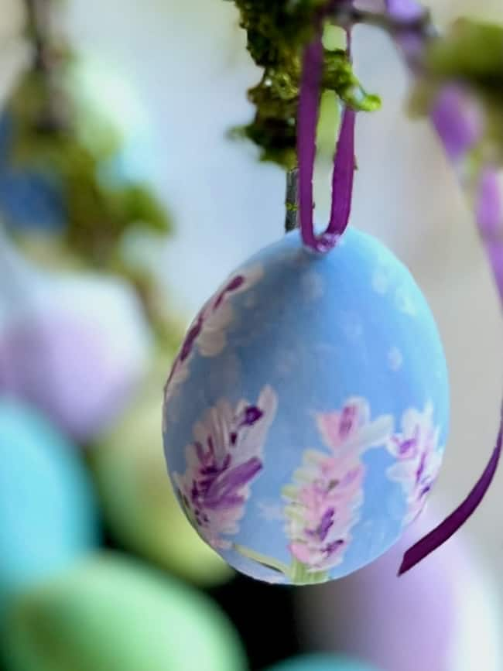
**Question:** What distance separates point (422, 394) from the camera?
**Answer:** That's 227 mm.

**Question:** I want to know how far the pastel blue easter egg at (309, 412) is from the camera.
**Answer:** Its depth is about 220 mm.

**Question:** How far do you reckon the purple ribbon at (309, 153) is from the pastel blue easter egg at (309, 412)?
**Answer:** 44 mm or so.

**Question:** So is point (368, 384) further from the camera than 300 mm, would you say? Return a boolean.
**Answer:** False

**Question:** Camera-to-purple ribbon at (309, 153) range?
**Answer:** The camera is 201 mm from the purple ribbon at (309, 153).

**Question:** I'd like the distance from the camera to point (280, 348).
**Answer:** It's roughly 220 mm from the lens.

